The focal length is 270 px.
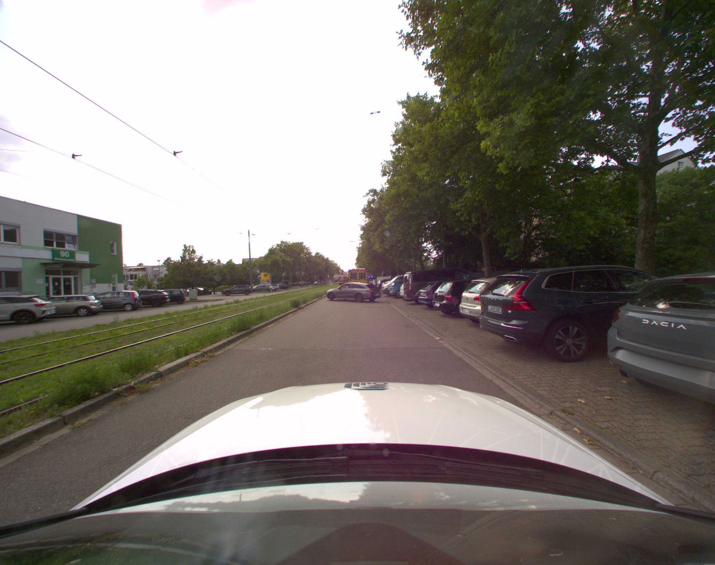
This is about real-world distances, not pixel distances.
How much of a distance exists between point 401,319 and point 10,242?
111 feet

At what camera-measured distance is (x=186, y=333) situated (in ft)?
27.1

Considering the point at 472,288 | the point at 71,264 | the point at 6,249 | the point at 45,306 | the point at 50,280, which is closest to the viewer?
the point at 472,288

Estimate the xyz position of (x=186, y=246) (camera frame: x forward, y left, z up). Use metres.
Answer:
(42.77, 28.06, 5.42)

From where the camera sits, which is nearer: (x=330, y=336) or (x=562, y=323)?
(x=562, y=323)

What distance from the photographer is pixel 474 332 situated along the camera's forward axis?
7.50 metres

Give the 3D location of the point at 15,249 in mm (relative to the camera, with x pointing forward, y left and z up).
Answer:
(22765, 29547, 2604)

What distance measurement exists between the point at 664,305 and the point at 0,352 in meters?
12.6

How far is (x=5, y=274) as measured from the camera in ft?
72.9

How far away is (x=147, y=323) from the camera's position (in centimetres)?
1075

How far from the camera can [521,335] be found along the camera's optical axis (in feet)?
15.9

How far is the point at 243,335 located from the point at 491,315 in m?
6.39

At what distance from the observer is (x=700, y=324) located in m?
2.47

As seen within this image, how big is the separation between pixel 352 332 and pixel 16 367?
7153 millimetres

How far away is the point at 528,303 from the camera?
4764 millimetres

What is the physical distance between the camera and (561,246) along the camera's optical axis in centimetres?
2482

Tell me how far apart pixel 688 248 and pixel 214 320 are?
35280 mm

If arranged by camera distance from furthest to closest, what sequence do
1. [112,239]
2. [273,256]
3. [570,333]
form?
1. [273,256]
2. [112,239]
3. [570,333]

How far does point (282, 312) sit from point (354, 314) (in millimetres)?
3284

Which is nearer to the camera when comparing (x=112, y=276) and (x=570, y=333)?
(x=570, y=333)

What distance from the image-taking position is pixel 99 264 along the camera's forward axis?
28189 millimetres

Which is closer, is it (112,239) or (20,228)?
(20,228)

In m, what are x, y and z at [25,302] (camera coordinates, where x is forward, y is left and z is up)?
(14.34, 18.08, -1.16)
